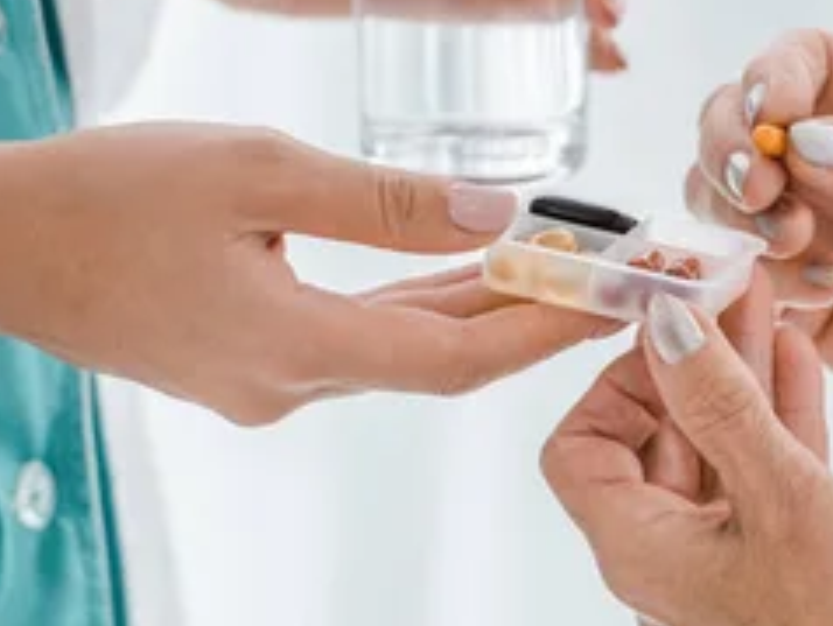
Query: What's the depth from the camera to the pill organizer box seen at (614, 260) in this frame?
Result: 96 cm
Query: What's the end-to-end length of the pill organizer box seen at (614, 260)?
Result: 6 cm
